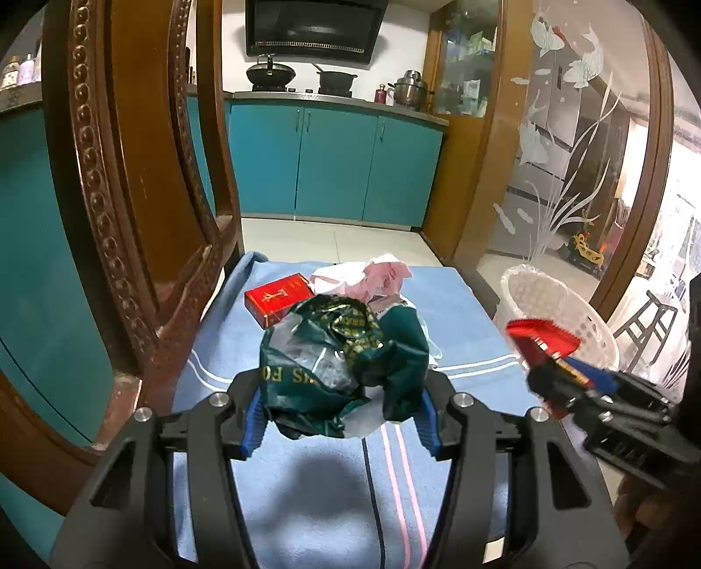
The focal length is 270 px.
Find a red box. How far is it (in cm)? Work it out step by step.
Position in the image: (271, 301)
Edges: (250, 312), (309, 286)
Size in pixels = sqrt((309 - 250)^2 + (312 - 286)^2) = 64 px
Physical size ≈ 8.5 cm
Depth = focal length * physical size / size in pixels = 270 * 8.5 / 64 = 35.9 cm
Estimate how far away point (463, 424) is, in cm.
6.4
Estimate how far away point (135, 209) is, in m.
0.14
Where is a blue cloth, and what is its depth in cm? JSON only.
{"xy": [305, 490], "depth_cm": 16.5}
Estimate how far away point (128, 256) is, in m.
0.13
